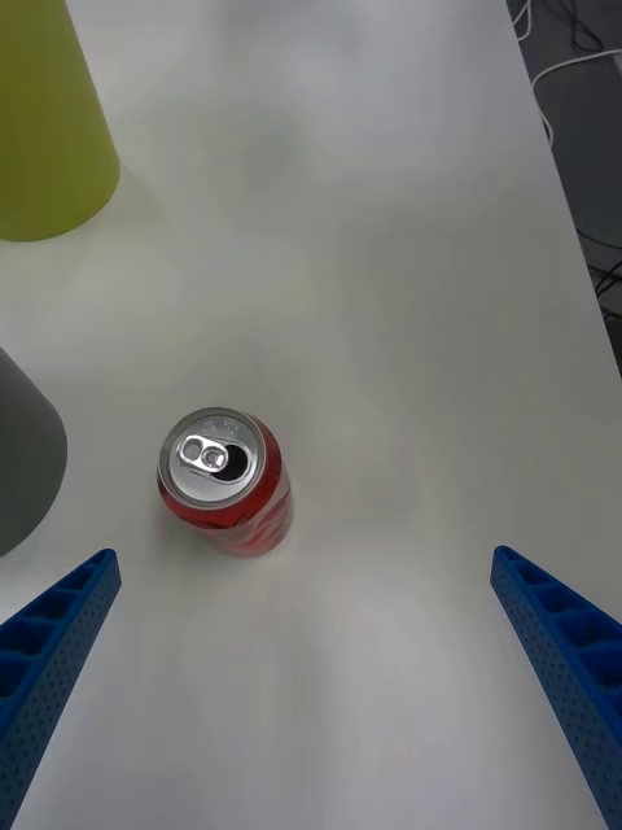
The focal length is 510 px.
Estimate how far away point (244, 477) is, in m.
0.255
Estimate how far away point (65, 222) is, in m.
0.481
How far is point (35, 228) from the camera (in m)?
0.474
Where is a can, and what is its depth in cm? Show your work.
Pixel: (230, 476)
Edges: (194, 526), (269, 429)
Apparent size = √((269 - 194)² + (526 - 429)²) = 123 px
Actual size ≈ 6.2 cm
Distance = focal length · actual size / apparent size = 510 · 6.2 / 123 = 25.7 cm
